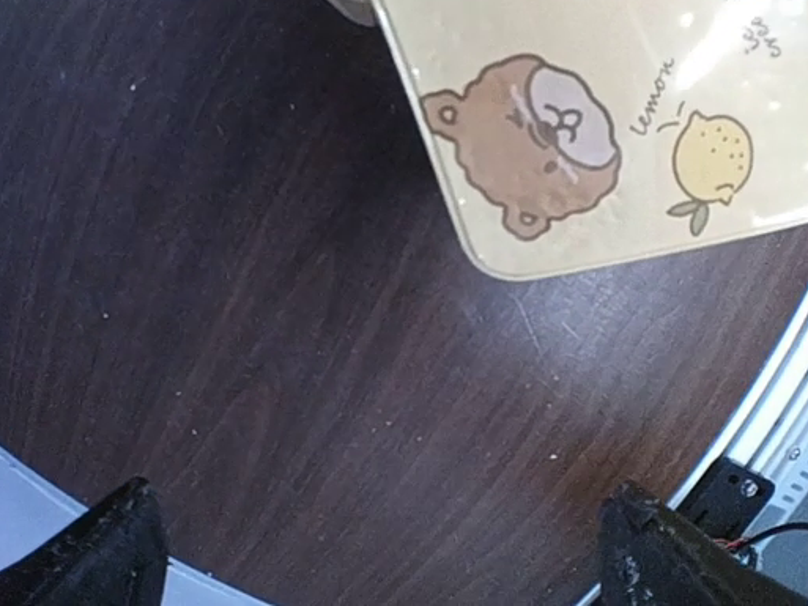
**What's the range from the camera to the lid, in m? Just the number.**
0.127

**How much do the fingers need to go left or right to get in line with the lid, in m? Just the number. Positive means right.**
0.067

